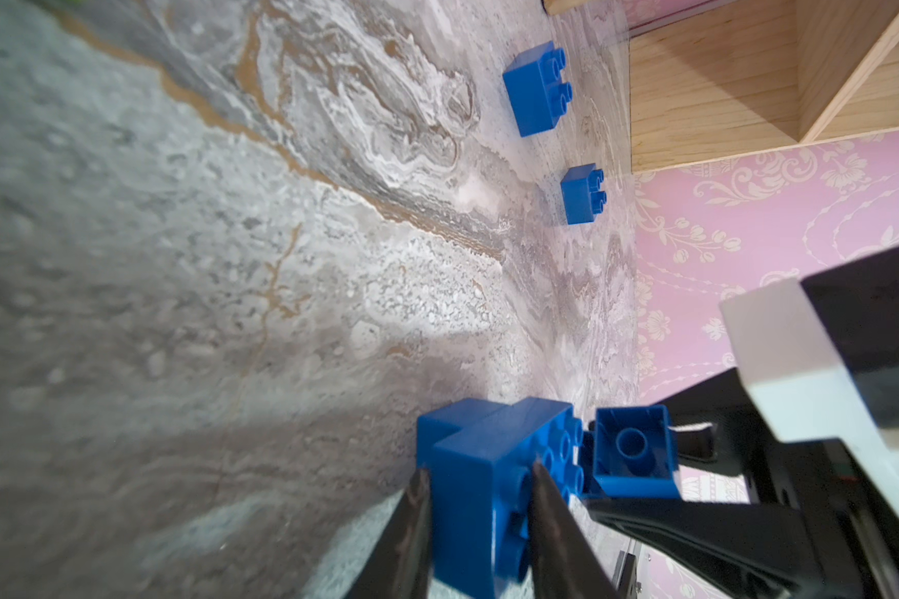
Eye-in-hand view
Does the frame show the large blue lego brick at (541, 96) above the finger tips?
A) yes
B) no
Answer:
A
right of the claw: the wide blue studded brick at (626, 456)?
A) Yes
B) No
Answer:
A
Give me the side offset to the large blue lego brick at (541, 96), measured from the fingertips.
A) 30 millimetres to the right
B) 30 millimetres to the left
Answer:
A
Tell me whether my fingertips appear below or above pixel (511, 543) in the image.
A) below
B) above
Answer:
B
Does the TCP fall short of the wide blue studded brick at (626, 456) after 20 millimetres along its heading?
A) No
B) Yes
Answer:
B
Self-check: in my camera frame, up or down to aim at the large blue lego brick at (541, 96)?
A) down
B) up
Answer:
B
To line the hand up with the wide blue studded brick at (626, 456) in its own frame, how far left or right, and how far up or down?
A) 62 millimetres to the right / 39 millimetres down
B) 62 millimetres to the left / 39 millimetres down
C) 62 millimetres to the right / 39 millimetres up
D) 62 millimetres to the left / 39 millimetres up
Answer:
A
